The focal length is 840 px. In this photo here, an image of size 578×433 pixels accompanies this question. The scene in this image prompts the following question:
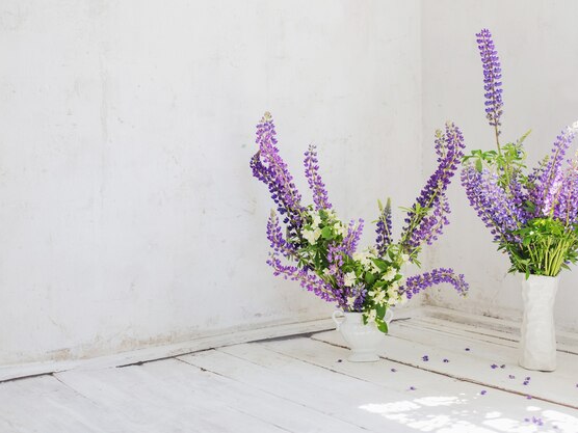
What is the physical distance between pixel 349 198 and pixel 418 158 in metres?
0.43

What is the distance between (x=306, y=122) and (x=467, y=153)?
71cm

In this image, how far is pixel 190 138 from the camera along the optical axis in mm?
2983

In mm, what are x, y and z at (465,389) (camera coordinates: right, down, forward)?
(527, 519, 2501)

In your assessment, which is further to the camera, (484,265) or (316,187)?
(484,265)

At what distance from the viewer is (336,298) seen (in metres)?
2.78

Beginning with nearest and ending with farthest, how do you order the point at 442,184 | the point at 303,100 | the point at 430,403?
1. the point at 430,403
2. the point at 442,184
3. the point at 303,100

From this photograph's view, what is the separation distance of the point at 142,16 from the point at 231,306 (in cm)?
110

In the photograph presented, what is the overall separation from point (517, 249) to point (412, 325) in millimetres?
822

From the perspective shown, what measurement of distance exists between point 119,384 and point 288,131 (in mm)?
1194

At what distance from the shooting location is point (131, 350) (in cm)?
290

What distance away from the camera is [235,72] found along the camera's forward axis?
309 centimetres

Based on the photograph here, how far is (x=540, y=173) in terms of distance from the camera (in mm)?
3287

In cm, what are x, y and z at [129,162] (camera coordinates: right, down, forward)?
(-54, -18, 285)

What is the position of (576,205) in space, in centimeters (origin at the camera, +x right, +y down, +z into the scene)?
(87, -3, 252)

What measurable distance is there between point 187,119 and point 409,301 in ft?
4.38

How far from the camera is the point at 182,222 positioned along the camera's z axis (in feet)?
9.82

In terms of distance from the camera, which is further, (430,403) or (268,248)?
(268,248)

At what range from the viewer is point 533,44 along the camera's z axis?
10.5ft

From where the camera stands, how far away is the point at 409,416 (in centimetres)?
225

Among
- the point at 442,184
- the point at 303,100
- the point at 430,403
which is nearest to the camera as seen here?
the point at 430,403

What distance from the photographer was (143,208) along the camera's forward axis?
9.51 feet
